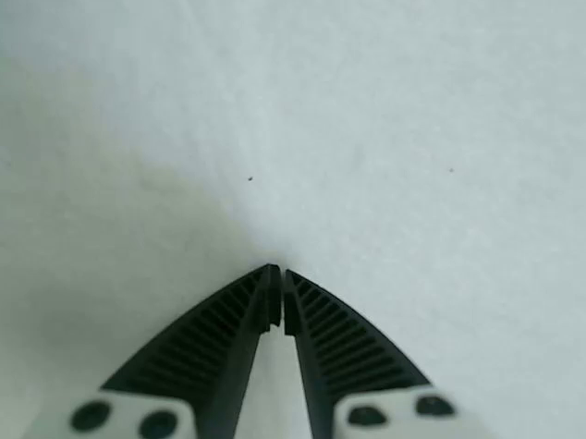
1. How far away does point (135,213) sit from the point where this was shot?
About 4.5 inches
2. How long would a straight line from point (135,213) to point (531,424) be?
About 5.7 inches
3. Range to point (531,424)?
About 5.5 inches
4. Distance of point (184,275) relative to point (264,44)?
About 2.6 inches
